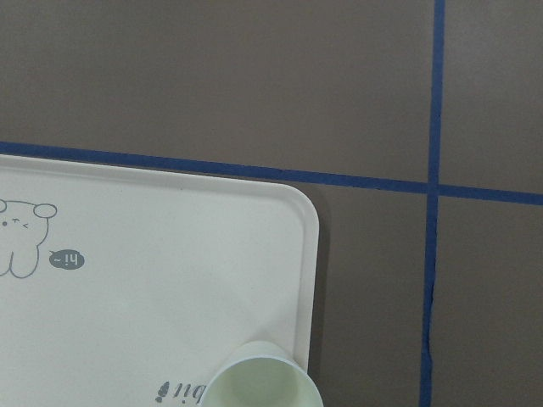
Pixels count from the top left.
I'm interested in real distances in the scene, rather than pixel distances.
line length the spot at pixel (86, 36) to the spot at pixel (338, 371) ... 36.3 cm
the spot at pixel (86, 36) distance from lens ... 34.8 cm
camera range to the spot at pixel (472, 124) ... 35.4 cm
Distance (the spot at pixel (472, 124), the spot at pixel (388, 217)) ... 11.6 cm
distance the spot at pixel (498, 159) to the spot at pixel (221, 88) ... 25.5 cm
